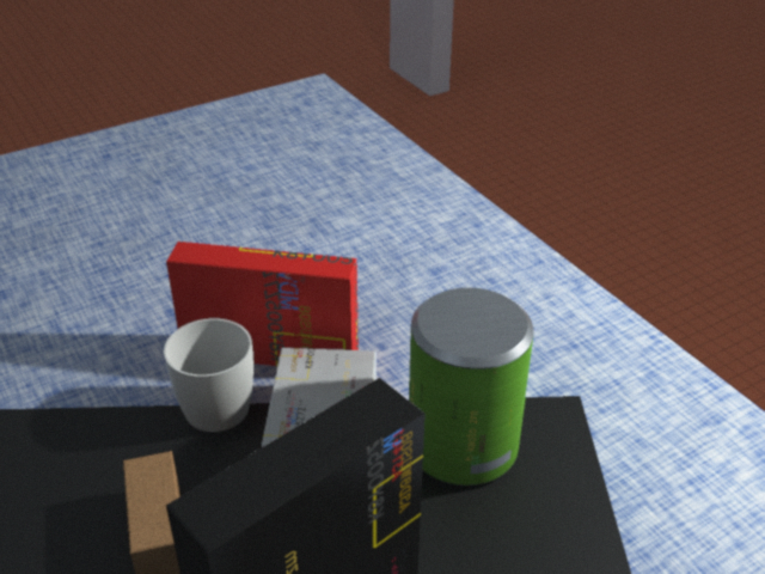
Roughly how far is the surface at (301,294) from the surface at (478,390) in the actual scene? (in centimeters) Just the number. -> 16.1
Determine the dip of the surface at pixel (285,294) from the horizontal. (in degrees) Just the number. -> 90
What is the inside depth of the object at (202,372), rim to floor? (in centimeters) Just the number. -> 5.4
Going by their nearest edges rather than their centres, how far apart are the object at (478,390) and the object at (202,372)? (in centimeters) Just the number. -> 10.8
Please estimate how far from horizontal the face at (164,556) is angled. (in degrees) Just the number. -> 90
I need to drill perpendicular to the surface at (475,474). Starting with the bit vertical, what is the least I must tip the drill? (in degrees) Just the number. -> 90
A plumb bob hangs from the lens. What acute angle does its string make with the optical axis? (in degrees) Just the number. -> 52
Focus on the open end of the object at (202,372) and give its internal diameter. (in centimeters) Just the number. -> 5.5
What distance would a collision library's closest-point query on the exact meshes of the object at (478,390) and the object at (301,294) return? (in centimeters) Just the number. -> 6.7
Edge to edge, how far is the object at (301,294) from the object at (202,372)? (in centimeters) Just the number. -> 2.2
